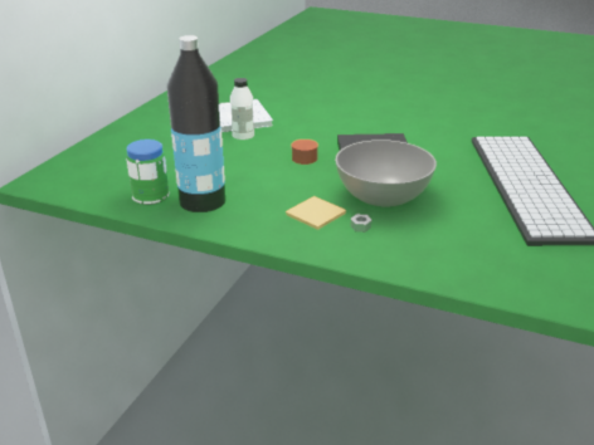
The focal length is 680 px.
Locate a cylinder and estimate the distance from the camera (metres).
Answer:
(305,151), 1.417 metres

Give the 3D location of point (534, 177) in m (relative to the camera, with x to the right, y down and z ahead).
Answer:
(0.470, -0.089, 1.338)

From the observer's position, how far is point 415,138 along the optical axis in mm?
1545

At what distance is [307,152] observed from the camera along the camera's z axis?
1419 mm

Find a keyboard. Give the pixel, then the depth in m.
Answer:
[534,194], 1.280 m

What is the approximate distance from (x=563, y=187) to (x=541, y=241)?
0.697 ft

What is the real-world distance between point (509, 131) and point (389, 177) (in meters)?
0.41

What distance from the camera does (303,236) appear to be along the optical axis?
118.5 cm

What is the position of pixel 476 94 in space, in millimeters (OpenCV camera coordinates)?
(475, -338, 1790)

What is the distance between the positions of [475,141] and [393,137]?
0.18m

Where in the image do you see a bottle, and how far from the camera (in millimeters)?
(242, 109), 1510 millimeters

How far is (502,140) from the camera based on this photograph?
149.6 centimetres

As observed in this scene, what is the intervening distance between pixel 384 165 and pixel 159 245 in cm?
87.9

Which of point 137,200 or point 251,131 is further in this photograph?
point 251,131

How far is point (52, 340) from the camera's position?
5.345ft

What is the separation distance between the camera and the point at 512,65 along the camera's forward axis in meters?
2.00

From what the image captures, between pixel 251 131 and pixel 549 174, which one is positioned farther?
pixel 251 131

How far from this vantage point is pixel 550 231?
1168mm

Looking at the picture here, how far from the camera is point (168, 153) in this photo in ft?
4.86
